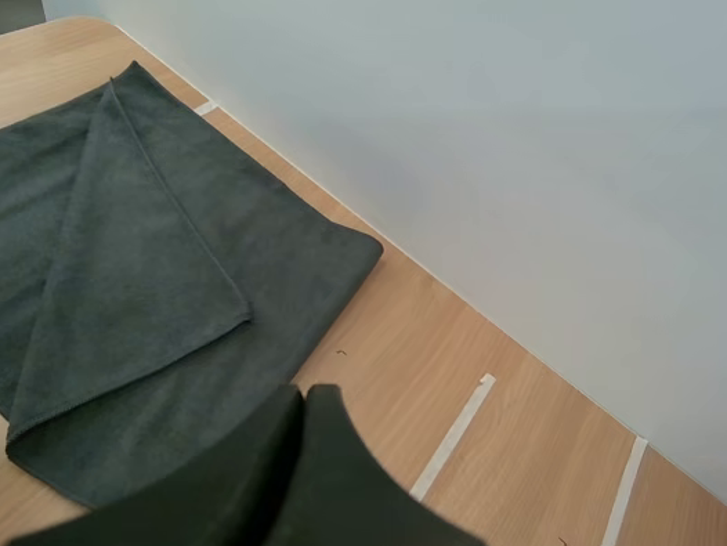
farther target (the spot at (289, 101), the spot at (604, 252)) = the spot at (289, 101)
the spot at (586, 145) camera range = 41 cm
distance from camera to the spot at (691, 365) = 46 cm
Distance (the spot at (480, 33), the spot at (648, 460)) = 44 cm
